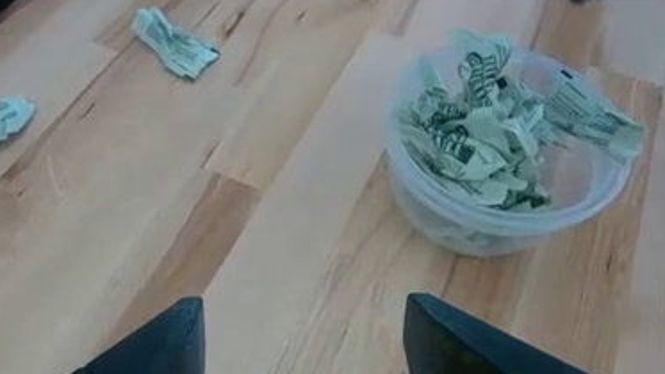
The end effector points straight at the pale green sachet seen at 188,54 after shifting 5.3 cm to the left and 3.1 cm up.
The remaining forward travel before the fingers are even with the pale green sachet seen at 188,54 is 26.7 cm.
